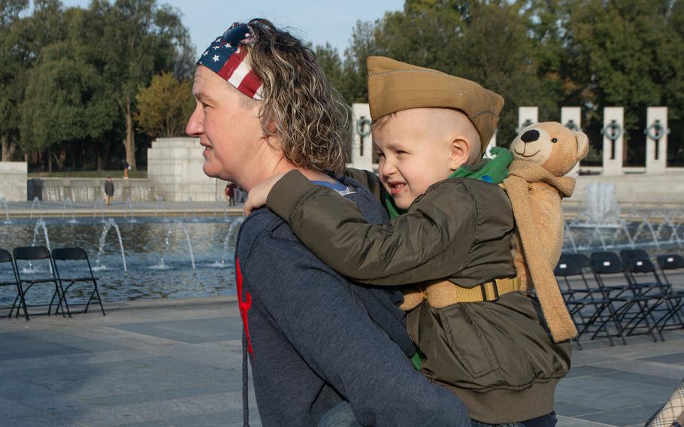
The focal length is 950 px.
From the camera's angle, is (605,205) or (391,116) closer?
(391,116)

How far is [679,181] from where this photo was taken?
161ft

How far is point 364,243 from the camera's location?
75.1 inches

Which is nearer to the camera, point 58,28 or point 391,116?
point 391,116

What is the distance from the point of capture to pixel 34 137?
214 ft

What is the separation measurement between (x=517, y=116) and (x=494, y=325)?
57760mm

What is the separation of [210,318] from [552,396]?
31.5ft

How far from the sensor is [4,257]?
1097 cm

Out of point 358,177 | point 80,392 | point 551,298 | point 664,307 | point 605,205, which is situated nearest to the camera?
point 551,298

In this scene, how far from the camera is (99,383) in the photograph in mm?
7508

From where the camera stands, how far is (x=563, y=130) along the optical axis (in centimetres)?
265

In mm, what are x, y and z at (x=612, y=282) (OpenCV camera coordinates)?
(4302, 1092, 15117)

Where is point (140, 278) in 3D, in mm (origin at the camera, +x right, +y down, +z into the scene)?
(-3527, 1136, 16641)

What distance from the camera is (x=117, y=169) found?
247 ft

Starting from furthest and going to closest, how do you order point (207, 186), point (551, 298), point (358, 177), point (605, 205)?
point (207, 186) > point (605, 205) > point (358, 177) > point (551, 298)

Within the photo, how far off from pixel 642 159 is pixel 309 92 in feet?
227

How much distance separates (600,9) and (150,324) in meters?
58.3

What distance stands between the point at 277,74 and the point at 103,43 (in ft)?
224

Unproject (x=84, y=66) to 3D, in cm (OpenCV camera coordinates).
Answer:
(-1769, -1010, 6544)

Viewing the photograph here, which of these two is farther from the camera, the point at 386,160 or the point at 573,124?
the point at 573,124

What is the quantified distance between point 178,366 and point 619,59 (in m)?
58.3

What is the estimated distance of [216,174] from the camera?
2.16 metres

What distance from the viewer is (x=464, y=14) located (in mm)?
72188
